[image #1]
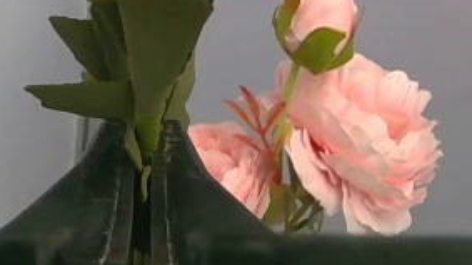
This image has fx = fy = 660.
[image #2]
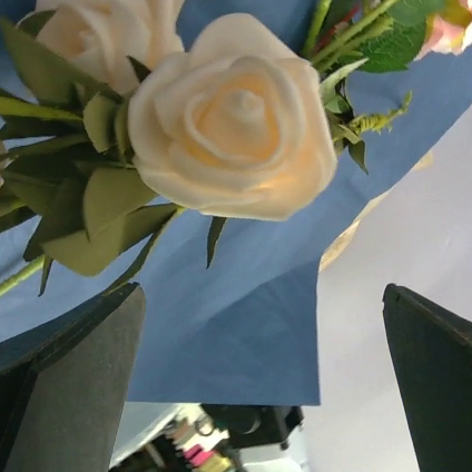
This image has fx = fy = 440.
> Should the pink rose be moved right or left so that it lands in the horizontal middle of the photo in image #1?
left
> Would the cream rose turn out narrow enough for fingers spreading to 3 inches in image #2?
Yes
